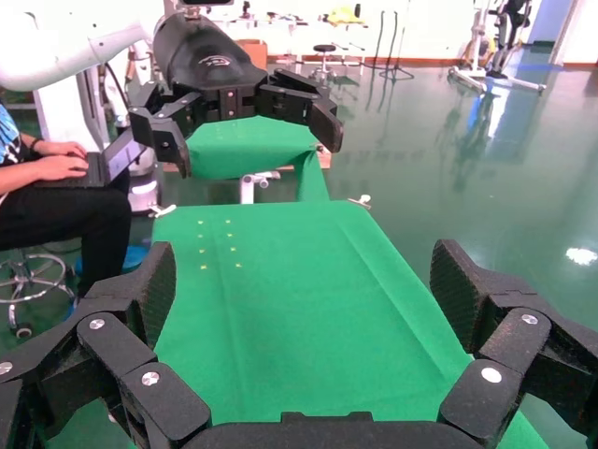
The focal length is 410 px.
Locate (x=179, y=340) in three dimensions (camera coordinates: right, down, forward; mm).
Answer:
(-181, 176, 606)

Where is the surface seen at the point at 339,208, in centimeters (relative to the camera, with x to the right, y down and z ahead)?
(9.3, -3.8, 95.8)

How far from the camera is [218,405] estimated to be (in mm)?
527

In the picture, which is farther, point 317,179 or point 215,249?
point 317,179

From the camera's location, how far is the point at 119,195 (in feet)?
3.388

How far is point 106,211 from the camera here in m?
1.007

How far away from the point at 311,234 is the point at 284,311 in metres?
0.232

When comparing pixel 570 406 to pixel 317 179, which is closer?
pixel 570 406

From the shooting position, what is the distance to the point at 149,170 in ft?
4.947

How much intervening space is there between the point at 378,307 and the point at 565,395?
61.1cm

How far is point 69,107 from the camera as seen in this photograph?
1.268m

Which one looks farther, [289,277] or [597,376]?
[289,277]

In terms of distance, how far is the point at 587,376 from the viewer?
0.094 meters

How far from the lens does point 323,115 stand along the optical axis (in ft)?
0.840

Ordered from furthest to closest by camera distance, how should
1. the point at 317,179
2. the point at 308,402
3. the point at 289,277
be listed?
the point at 317,179, the point at 289,277, the point at 308,402

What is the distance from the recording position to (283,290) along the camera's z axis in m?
0.715

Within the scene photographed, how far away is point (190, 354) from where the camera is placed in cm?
58.8

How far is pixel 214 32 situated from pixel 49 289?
1.187 m

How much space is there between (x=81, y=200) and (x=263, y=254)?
0.512 m

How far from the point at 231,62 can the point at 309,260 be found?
21.10 inches

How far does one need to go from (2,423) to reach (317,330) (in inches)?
23.44

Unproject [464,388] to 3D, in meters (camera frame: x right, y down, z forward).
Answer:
(0.032, 0.032, 0.080)

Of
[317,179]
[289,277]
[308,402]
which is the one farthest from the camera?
[317,179]
